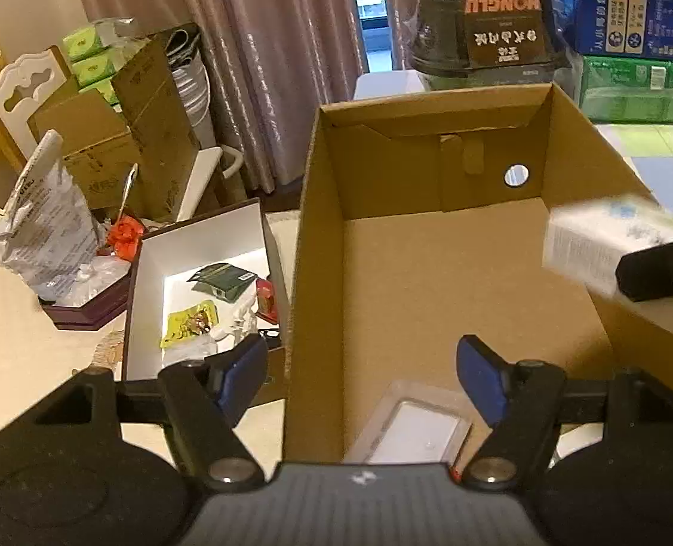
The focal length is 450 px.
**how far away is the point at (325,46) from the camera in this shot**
142.2 cm

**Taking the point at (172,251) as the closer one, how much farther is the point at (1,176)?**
18.3 cm

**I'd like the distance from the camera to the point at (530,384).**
8.8 cm

